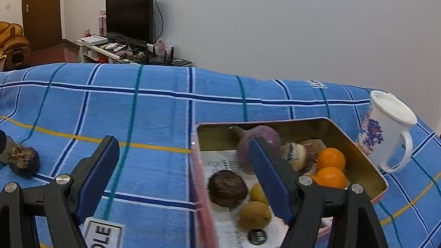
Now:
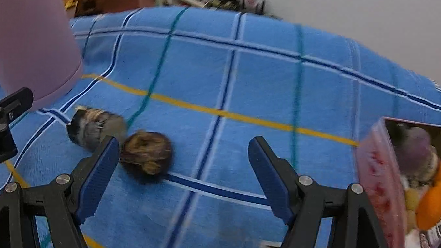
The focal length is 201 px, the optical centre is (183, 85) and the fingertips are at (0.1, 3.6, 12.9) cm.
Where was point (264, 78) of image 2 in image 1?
[107, 109]
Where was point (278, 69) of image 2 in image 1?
[118, 102]
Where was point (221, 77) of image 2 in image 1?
[78, 112]
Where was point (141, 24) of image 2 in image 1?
[33, 77]
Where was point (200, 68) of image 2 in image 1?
[65, 106]
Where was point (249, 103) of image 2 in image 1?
[95, 128]
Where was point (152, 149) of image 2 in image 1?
[23, 154]
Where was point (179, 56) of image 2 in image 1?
[53, 99]
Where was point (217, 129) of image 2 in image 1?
[70, 147]
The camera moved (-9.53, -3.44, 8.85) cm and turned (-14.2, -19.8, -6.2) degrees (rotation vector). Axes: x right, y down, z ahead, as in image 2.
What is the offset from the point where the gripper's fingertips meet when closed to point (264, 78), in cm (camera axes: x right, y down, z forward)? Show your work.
Match in image 1: (107, 109)
Lens distortion: too large to triangulate
Depth by eye ≈ 20.0 cm
Right of the camera ≈ 8.6 cm
Down from the camera ≈ -0.7 cm
From the fingertips = (right, down, depth) − fingertips = (8.6, -0.7, 20.0) − (0.1, 3.6, 12.9) = (8.5, -4.3, 7.1) cm
Between the fingers? no
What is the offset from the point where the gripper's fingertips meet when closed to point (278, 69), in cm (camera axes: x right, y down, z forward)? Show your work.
Match in image 1: (118, 102)
Lens distortion: too large to triangulate
Depth by eye ≈ 19.8 cm
Right of the camera ≈ 10.2 cm
Down from the camera ≈ -1.7 cm
From the fingertips = (right, down, depth) − fingertips = (10.2, -1.7, 19.8) − (0.1, 3.6, 12.9) = (10.1, -5.3, 6.9) cm
Between the fingers? no
